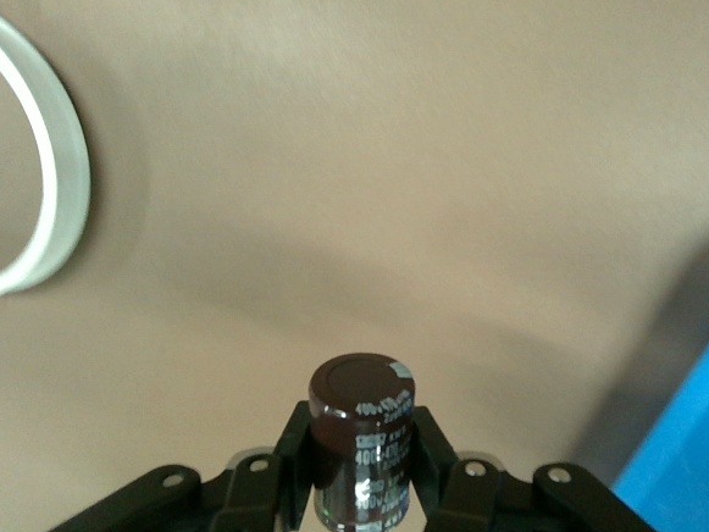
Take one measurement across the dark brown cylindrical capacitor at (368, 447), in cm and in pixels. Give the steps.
Real size ≈ 2.6 cm
Edge pixels: (315, 447), (410, 447)
Size in pixels = 410 - 315 = 95 px
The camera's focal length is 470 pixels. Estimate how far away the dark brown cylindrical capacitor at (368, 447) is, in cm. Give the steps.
Distance = focal length · real size / size in pixels = 470 · 2.6 / 95 = 12.9 cm
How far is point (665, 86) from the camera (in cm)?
20.7
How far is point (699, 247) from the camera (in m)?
0.222
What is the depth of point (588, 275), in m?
0.234
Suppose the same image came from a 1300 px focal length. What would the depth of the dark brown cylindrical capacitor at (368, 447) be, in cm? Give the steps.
Distance = focal length · real size / size in pixels = 1300 · 2.6 / 95 = 35.6 cm
